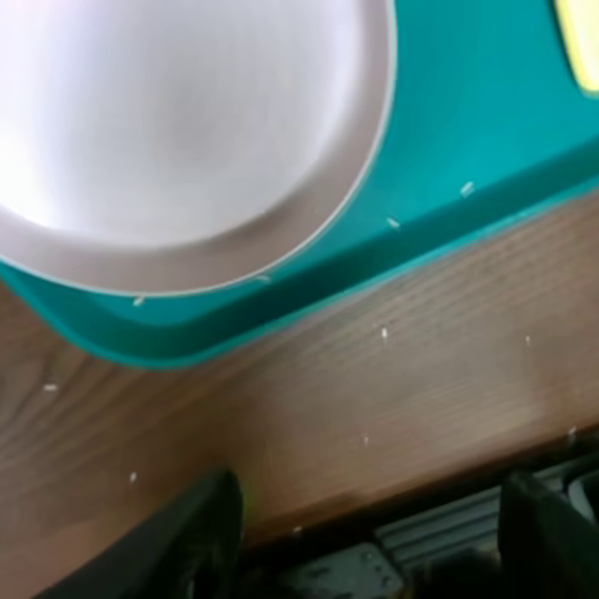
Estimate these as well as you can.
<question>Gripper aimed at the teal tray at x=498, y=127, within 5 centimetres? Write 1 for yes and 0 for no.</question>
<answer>0</answer>
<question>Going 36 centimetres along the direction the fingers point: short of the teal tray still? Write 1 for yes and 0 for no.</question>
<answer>0</answer>
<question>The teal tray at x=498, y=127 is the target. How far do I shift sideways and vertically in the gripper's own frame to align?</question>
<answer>right 5.3 centimetres, then up 3.8 centimetres</answer>
